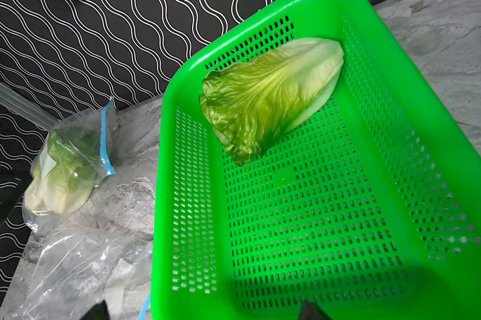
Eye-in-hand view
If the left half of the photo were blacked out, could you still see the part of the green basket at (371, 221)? yes
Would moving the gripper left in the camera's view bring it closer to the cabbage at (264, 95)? no
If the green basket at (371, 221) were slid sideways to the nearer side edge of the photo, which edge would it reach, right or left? right
